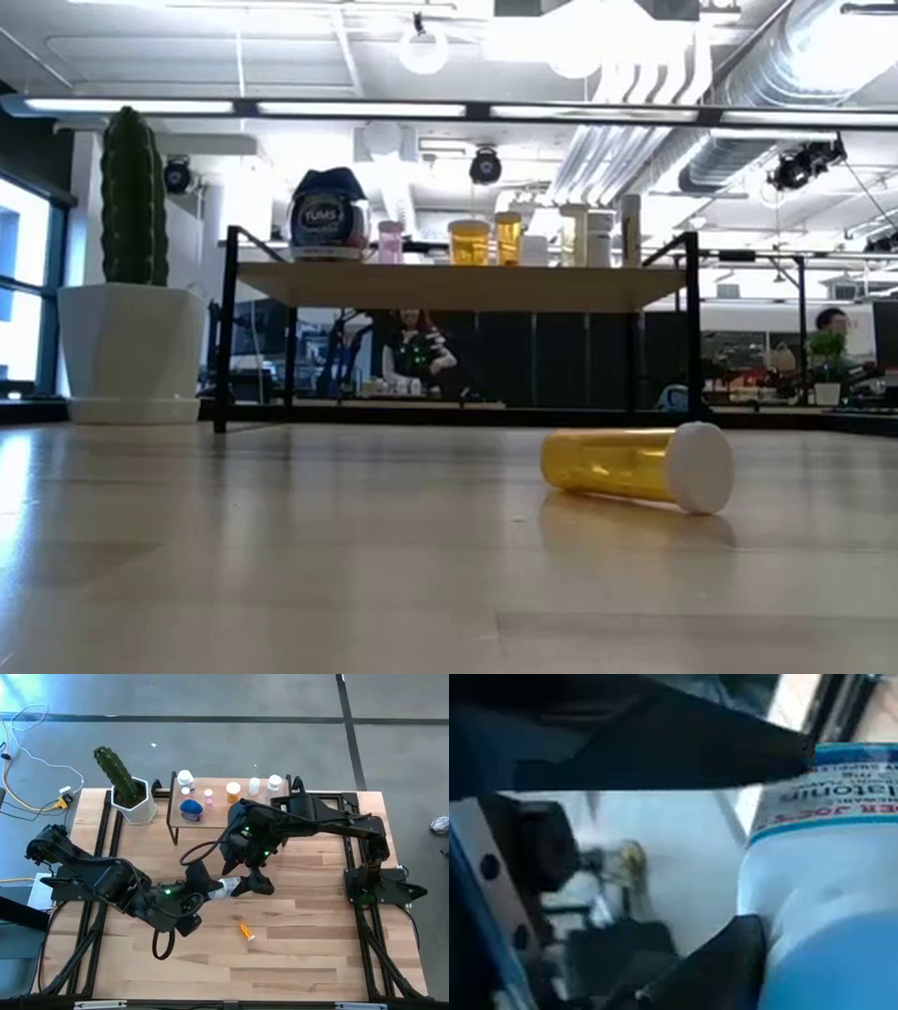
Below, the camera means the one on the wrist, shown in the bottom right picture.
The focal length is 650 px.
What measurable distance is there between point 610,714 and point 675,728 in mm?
12

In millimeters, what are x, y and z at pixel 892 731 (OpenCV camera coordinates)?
(219, -112, 626)

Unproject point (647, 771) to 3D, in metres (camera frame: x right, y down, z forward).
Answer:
(-0.005, -0.014, 0.136)

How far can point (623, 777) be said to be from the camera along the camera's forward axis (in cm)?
13.7

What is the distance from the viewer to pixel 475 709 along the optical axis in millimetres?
126

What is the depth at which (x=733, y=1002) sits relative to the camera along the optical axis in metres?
0.08

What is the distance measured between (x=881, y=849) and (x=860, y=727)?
616 millimetres

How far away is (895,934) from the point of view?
83mm

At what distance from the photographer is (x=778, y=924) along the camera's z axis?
3.95 inches

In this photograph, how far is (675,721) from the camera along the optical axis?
13.5 centimetres

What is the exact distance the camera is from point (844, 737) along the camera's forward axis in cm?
69.0

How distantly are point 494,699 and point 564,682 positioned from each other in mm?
13

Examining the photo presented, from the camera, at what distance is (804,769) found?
0.430ft

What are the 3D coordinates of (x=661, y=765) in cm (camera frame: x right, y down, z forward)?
(-0.2, -1.5, 13.5)

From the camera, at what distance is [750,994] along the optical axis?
0.09 metres
